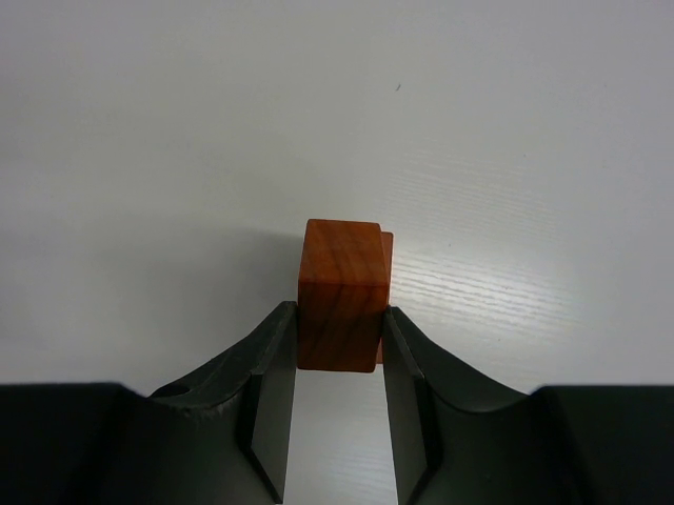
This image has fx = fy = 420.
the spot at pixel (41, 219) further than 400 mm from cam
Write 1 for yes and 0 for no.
0
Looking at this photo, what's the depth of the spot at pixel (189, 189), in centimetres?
29.3 cm.
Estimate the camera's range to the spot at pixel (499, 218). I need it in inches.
11.6 in.
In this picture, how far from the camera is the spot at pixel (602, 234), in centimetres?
29.4 cm.
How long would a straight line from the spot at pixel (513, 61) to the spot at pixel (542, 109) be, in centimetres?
4.2 cm.
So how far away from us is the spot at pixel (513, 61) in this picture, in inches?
11.9 in.
